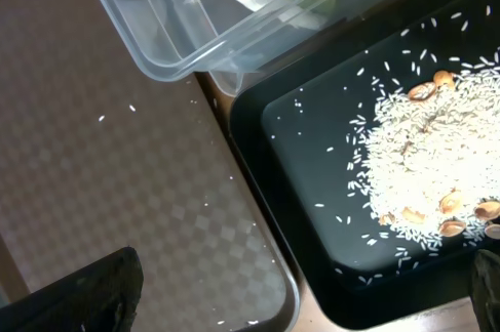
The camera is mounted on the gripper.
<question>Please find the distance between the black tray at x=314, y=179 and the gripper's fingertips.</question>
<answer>approx 0.169 meters</answer>
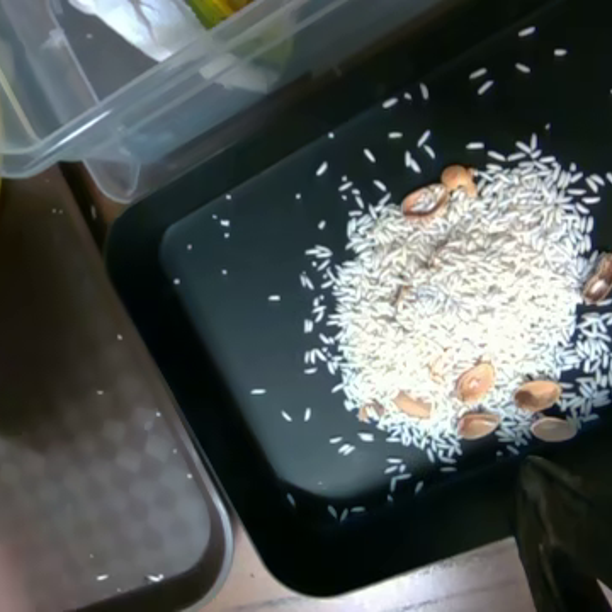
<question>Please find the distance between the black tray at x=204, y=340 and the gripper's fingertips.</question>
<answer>approx 0.176 meters</answer>
